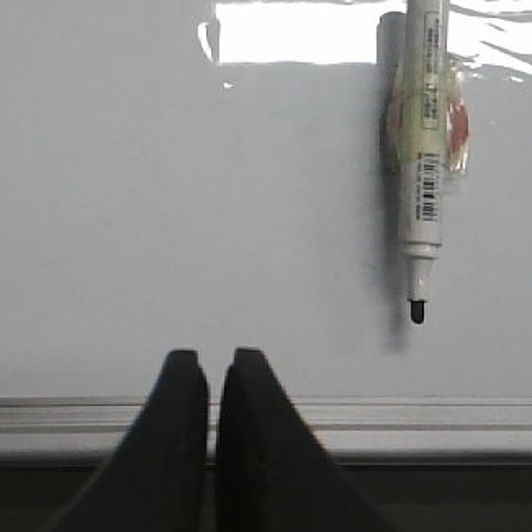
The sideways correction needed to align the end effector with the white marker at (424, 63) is 7.8 cm to the right.
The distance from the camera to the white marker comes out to 29.2 cm.
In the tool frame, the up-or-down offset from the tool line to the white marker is 0.8 cm up.
